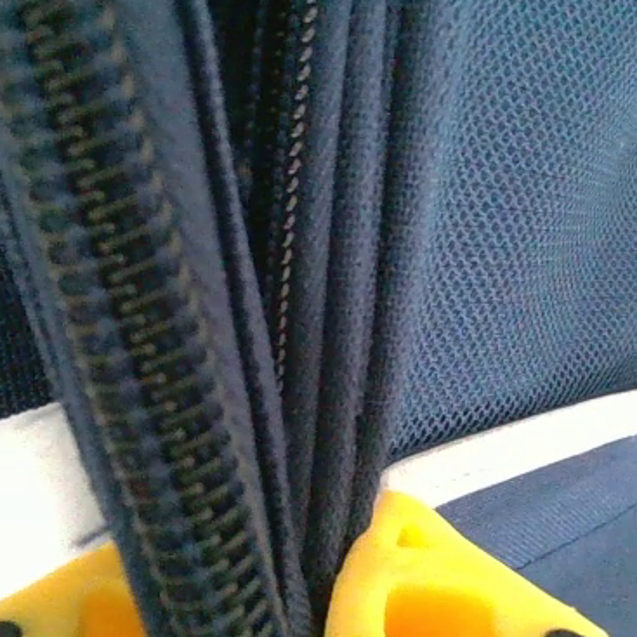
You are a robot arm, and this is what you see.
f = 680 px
The correct sideways move for the gripper to avoid the zip is to the right.
Gripper direction (vertical, image) to get away from the zip: down.
